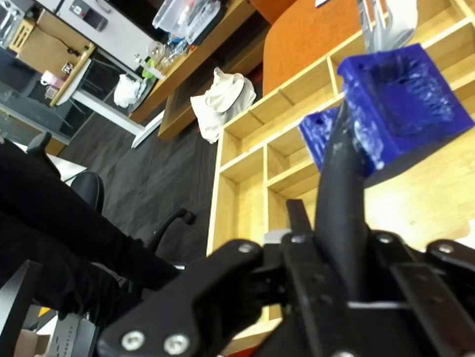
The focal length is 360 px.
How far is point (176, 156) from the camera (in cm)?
223.2
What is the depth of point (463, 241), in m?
0.24
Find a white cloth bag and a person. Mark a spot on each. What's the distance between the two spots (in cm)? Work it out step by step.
White cloth bag: pixel (221, 104), depth ≈ 182.7 cm
Person: pixel (39, 208), depth ≈ 86.3 cm
Gap across the image ≈ 56.4 cm
Depth gap = 182.7 − 86.3 = 96.4 cm
Distance = √(gap across the image² + depth gap²) = √(56.4² + 96.4²) = 111.7 cm
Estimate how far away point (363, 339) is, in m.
0.08
